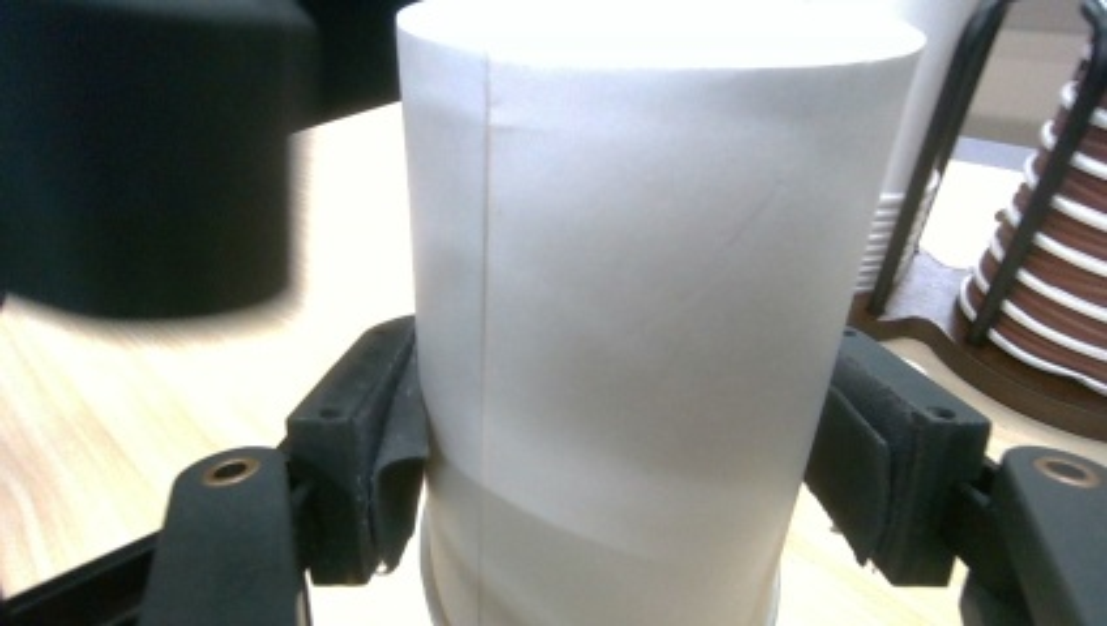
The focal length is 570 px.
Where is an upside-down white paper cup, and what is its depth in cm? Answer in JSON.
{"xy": [654, 301], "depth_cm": 5.3}
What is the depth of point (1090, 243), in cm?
18.1
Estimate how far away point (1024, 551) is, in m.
0.054
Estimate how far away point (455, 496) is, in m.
0.074
